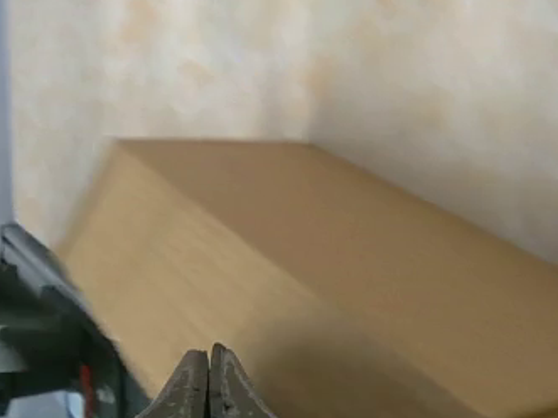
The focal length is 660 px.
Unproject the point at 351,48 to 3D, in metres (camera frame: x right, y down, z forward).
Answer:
(0.028, -0.062, 0.267)

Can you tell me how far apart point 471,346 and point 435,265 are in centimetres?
4.4

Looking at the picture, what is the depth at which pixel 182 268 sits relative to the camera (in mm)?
191

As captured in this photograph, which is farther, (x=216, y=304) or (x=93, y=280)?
(x=93, y=280)

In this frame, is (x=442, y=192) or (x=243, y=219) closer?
(x=243, y=219)

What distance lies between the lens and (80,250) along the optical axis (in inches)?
9.31

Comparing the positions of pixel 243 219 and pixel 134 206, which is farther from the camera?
pixel 134 206

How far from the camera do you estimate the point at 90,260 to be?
230 mm

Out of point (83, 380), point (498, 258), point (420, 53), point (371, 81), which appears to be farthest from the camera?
point (83, 380)

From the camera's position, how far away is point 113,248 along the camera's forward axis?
0.22 meters

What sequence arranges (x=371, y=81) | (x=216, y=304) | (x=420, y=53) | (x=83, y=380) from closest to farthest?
(x=216, y=304) → (x=420, y=53) → (x=371, y=81) → (x=83, y=380)

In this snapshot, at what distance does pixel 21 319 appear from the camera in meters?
0.26

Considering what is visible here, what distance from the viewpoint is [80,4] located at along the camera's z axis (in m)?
0.52

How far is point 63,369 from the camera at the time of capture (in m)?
0.53

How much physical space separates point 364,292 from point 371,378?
0.03m

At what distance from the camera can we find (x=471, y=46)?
0.22m

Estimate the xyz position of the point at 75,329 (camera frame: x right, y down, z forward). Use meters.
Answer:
(-0.174, 0.103, 0.546)

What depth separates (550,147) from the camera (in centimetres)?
19.9

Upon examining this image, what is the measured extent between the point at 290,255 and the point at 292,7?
0.523 ft

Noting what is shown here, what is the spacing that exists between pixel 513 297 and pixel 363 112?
0.11 meters

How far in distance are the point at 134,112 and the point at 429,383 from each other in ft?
1.17

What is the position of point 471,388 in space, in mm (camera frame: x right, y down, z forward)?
(36, 34, 124)

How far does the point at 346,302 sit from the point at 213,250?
4.8 cm
